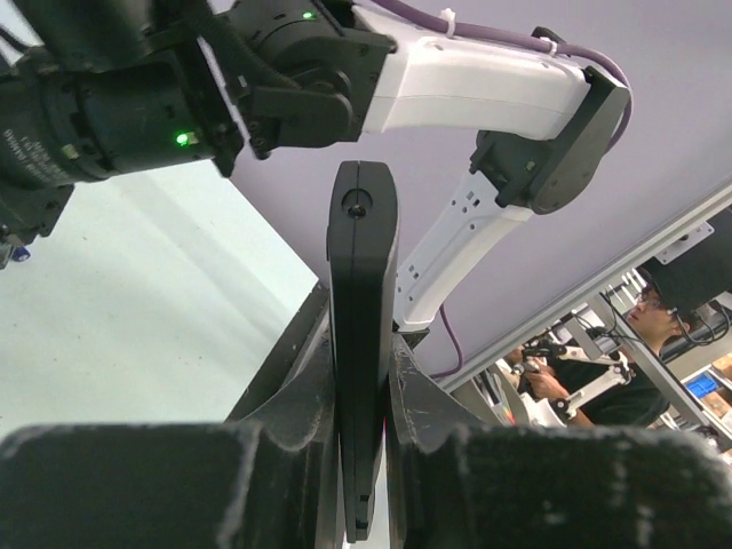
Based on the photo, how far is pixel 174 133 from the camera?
0.724ft

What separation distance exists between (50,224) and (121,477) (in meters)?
0.285

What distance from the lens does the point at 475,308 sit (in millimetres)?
869

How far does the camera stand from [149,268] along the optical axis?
45.8cm

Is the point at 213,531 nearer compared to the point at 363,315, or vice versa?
the point at 213,531

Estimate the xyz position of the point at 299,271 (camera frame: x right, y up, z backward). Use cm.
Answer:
(-12.2, 1.1, -77.1)

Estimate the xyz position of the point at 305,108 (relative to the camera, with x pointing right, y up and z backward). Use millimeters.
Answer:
(-32, 84, -220)

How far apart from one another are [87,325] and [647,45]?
854 millimetres

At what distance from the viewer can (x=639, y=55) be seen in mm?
706

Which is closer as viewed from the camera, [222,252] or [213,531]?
[213,531]

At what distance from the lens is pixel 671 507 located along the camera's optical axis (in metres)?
0.031

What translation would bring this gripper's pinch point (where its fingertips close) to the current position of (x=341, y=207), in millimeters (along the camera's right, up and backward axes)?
(-4, 32, 61)

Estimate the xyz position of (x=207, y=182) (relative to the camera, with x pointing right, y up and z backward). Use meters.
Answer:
(-0.255, 0.150, -0.700)

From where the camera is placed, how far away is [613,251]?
81.0cm

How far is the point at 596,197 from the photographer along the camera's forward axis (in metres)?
0.782

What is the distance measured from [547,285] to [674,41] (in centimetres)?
43.6

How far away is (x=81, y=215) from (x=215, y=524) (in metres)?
0.482

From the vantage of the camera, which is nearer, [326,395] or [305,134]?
[326,395]

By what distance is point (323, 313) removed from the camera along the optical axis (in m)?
0.745

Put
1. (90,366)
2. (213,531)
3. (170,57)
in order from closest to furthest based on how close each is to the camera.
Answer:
(213,531)
(170,57)
(90,366)

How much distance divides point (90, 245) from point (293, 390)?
39.9 cm

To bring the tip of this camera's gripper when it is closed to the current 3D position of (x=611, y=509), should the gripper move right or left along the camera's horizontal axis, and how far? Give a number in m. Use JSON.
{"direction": "right", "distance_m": 0.019}

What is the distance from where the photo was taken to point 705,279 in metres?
0.889

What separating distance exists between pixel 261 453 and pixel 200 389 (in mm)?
409

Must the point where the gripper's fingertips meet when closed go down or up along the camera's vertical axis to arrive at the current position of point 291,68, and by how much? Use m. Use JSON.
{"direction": "up", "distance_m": 0.119}

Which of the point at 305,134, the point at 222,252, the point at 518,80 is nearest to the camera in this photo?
the point at 305,134

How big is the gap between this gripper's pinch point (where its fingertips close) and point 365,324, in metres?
0.060
